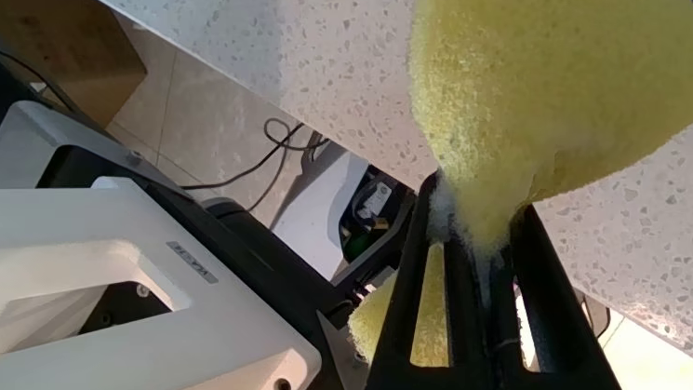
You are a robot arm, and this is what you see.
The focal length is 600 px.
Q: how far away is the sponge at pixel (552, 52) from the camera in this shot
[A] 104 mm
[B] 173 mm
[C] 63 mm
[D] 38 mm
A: [A] 104 mm
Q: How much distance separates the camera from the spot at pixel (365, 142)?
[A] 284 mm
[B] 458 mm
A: [A] 284 mm
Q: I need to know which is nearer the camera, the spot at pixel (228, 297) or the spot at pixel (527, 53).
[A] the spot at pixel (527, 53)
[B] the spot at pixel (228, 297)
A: [A] the spot at pixel (527, 53)
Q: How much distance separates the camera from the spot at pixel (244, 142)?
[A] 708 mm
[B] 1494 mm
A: [B] 1494 mm
